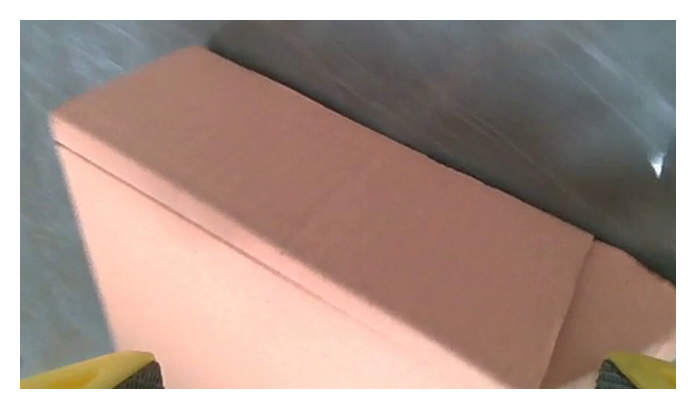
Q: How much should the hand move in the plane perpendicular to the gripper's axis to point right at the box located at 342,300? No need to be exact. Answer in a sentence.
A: The planar move that aligns the end effector with the box located at 342,300 is 1 cm left and 1 cm up.
